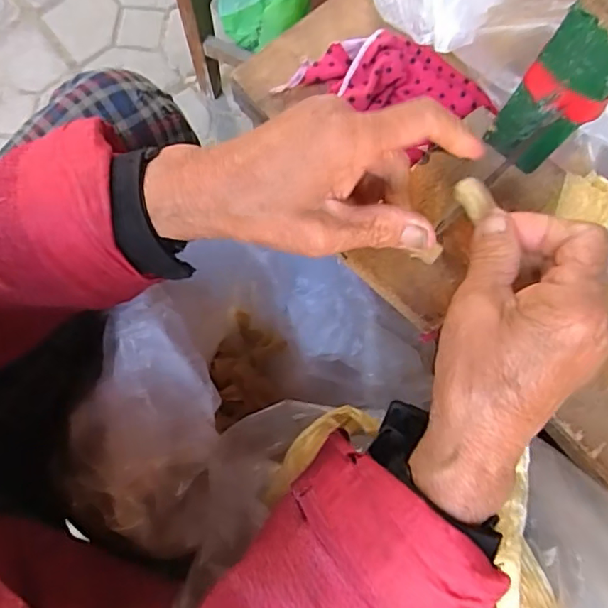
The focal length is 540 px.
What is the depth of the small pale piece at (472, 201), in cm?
27.9
